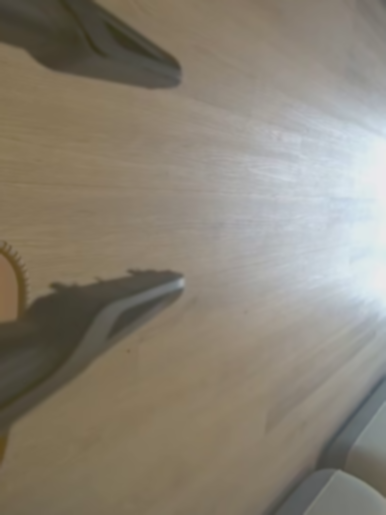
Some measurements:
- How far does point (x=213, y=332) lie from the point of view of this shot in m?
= 1.12
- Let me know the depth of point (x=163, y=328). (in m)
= 0.96
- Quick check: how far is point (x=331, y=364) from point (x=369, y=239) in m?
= 0.58
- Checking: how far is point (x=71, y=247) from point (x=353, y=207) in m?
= 1.36
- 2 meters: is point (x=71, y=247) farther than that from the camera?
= no
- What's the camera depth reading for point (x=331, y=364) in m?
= 1.87
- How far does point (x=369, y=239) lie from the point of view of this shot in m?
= 2.04
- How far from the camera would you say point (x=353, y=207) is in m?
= 1.80
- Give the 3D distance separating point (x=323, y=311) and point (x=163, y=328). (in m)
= 0.92
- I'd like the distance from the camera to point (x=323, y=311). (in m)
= 1.71
